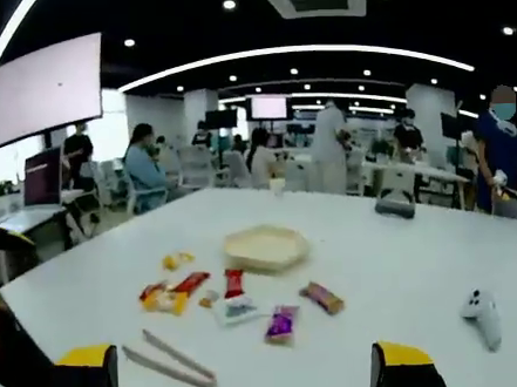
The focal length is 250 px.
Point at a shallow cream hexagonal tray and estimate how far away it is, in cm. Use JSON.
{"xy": [265, 246], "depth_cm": 62.0}
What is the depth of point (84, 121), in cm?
69.1
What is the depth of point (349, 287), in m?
0.439
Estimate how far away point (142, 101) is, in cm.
525.6
